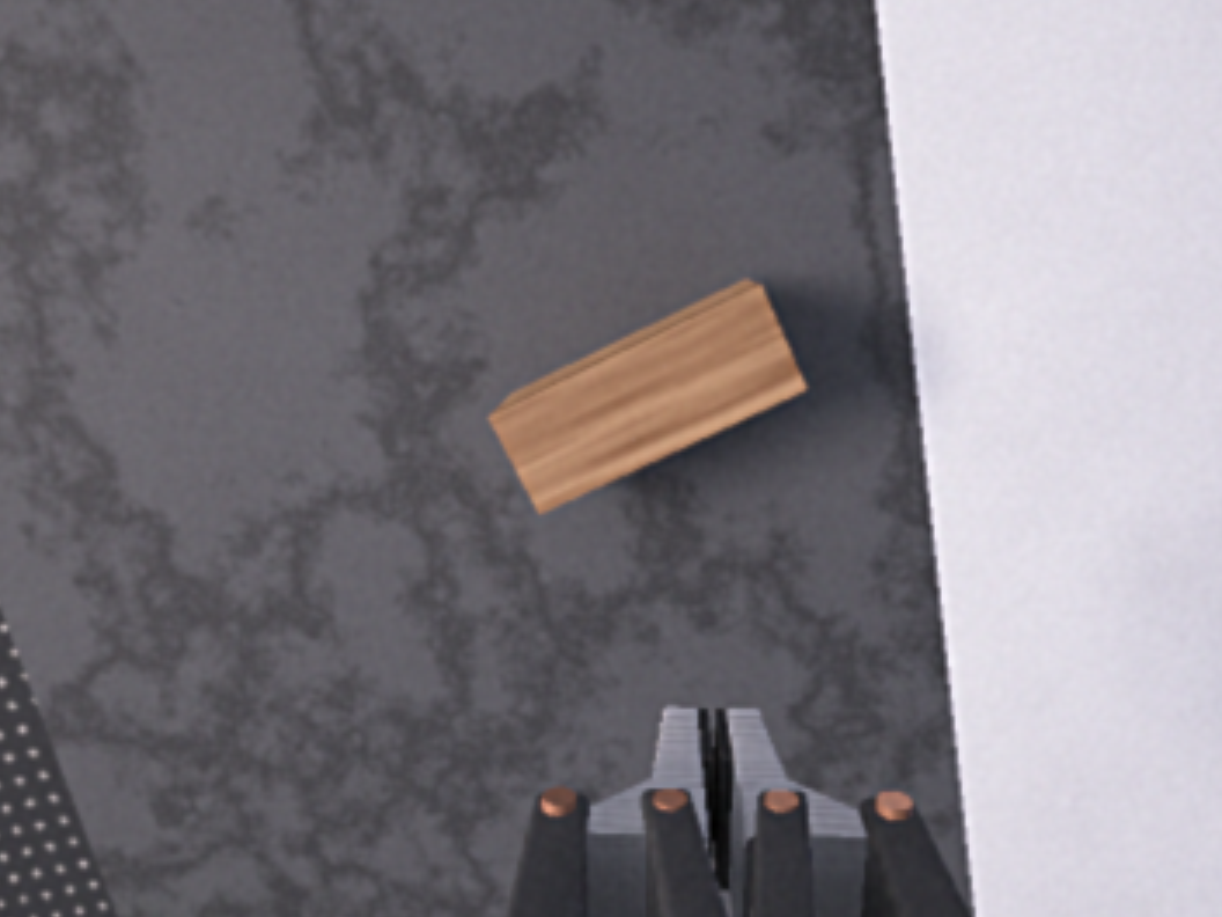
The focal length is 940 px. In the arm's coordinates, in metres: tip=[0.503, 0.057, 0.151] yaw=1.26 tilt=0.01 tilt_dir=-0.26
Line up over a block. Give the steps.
Block: at (647, 394)
Spot straight below the gripper: (680, 490)
Gap right in the image ≈ -0.013 m
Gap up in the image ≈ 0.043 m
Image right, in the arm's axes = (cos(yaw), sin(yaw)) = (cos(1.26), sin(1.26)) = (0.306, 0.952)
Image up, in the arm's axes = (-sin(yaw), cos(yaw)) = (-0.952, 0.306)
Move = gap right × image right + gap up × image up = -0.013 × (0.306, 0.952) + 0.043 × (-0.952, 0.306) = (-0.045, 0.001) m
New position = tip + move = (0.503, 0.057) + (-0.045, 0.001) = (0.458, 0.058) m
Distance to move = √((-0.045)² + 0.001²) = 0.045 m
Lined up before the move (within 0.02 m)? 0.045 ≥ 0.02, so no
